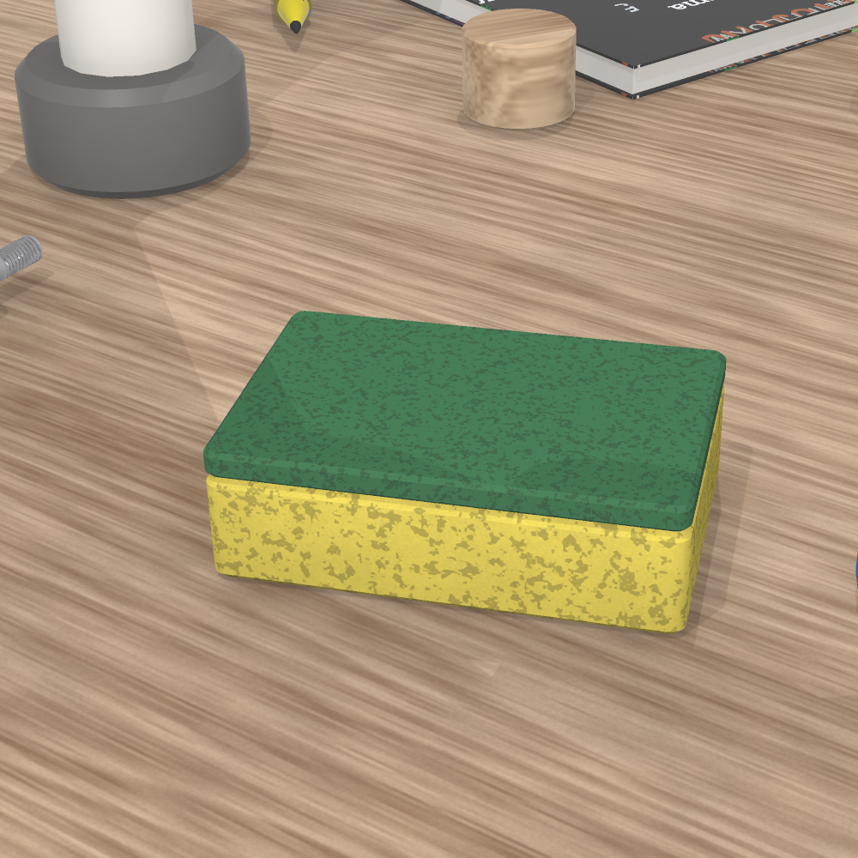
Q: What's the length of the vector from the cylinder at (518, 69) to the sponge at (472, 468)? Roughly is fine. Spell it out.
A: twenty-five centimetres
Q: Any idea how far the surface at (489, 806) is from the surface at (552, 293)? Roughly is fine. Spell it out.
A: twenty centimetres
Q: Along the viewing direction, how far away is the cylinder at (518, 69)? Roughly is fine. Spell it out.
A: fifty-eight centimetres
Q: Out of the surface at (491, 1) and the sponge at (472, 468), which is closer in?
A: the sponge at (472, 468)
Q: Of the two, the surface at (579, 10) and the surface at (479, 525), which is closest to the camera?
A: the surface at (479, 525)
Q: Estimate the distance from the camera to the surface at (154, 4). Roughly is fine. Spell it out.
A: fifty-four centimetres
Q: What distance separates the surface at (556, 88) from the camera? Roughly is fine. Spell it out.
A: fifty-nine centimetres
